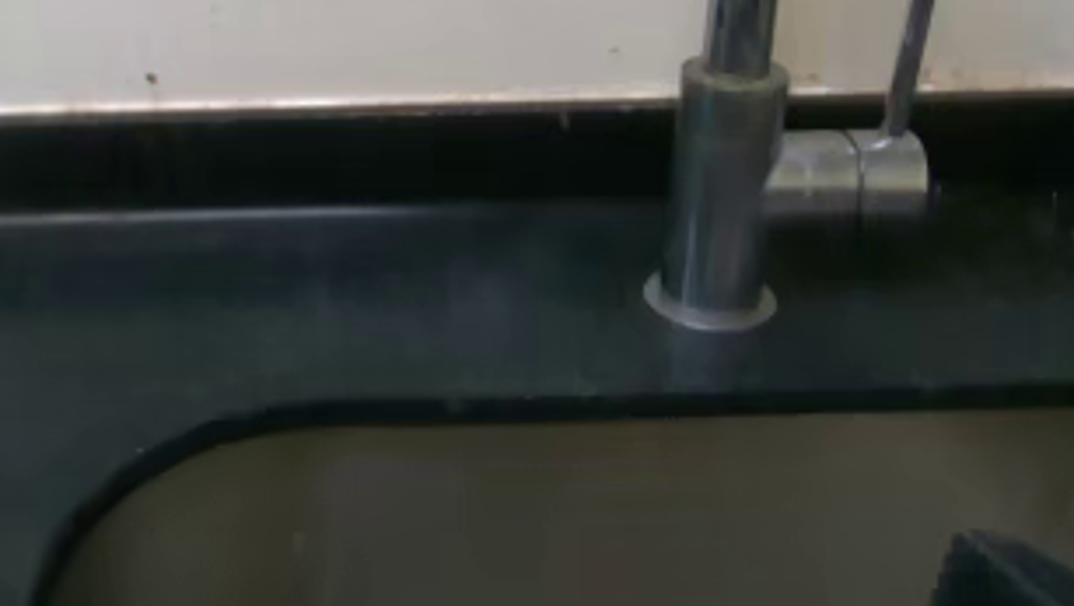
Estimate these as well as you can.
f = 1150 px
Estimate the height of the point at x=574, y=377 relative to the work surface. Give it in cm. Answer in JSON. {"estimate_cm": 0.0}
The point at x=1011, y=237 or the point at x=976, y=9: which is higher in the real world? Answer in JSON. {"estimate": "point at x=976, y=9"}
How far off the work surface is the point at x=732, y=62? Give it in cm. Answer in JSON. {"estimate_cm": 9.7}
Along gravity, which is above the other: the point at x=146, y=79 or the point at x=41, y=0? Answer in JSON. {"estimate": "point at x=41, y=0"}
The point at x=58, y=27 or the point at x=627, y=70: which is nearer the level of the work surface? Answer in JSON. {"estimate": "point at x=627, y=70"}
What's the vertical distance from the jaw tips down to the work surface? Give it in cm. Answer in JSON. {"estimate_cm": 16.7}
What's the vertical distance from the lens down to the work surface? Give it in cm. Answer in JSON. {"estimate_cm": 24.1}
